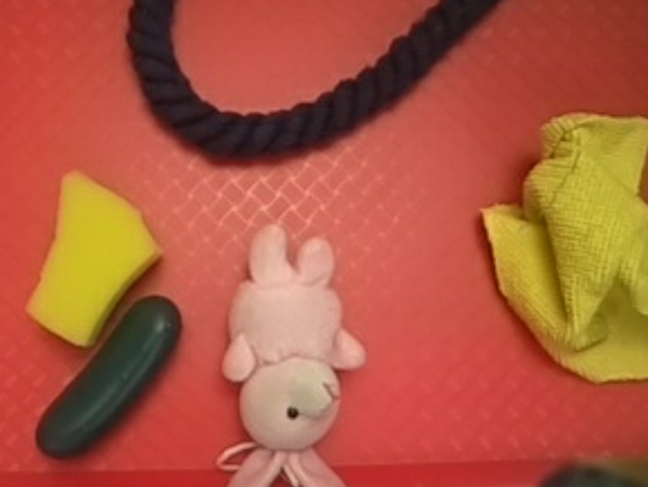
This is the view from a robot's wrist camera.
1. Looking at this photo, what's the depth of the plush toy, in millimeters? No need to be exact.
Approximately 276 mm.
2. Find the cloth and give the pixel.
(599, 247)
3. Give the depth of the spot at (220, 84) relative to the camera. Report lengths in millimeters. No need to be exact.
Looks like 321 mm.
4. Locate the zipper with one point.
The camera can't see the zipper from here.
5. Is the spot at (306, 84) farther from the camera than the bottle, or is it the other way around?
I can't answer that: there isn't a bottle in the photo.
